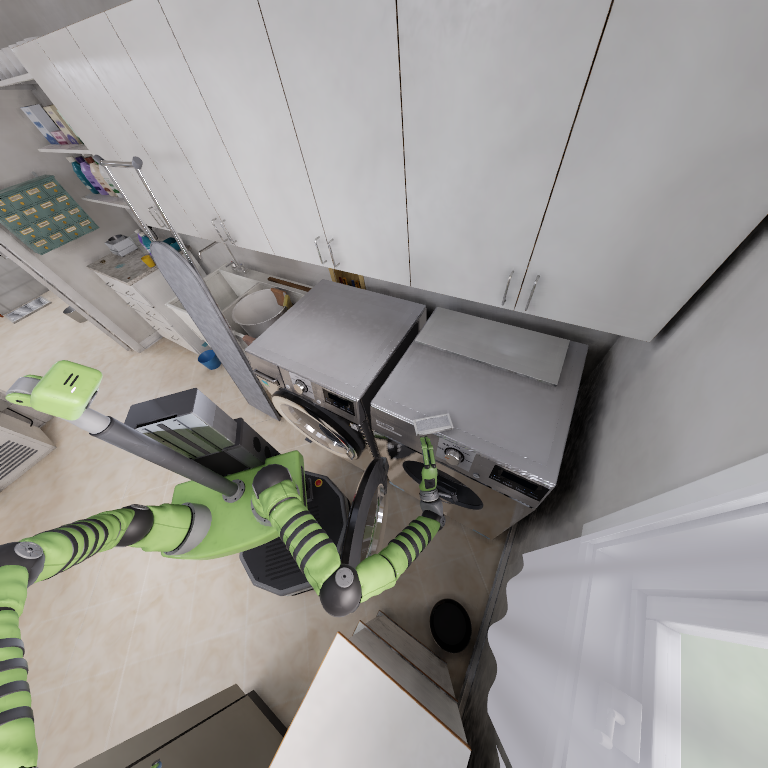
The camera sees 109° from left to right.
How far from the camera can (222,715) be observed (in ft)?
3.638

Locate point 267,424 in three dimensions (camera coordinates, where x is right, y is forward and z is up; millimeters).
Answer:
(-980, 2291, -341)

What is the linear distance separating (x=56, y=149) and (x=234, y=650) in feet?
11.240

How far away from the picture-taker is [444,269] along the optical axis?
963 millimetres

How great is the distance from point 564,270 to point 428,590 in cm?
166.1

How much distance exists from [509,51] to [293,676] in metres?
2.391

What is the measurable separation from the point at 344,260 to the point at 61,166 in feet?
9.483

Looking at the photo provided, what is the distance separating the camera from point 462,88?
0.606 m

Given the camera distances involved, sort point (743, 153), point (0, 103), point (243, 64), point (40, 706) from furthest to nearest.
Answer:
point (0, 103), point (40, 706), point (243, 64), point (743, 153)

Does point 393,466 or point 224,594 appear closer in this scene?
point 393,466

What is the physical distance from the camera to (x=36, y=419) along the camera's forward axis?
2553 millimetres

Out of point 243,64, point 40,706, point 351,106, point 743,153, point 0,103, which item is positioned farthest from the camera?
point 0,103

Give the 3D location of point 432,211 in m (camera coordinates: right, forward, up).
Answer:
(0.149, 0.836, 0.530)

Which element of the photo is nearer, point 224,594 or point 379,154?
point 379,154

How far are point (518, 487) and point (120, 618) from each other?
2362 millimetres

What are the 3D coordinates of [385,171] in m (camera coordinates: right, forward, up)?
(0.005, 0.820, 0.640)

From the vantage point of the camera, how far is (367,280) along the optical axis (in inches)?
64.89

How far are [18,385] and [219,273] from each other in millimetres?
2104

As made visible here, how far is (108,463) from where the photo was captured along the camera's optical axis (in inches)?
88.81

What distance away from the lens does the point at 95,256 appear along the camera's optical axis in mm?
2522

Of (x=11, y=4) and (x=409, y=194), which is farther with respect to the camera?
(x=11, y=4)

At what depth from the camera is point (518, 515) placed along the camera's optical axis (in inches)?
42.07

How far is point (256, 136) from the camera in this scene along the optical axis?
954 millimetres
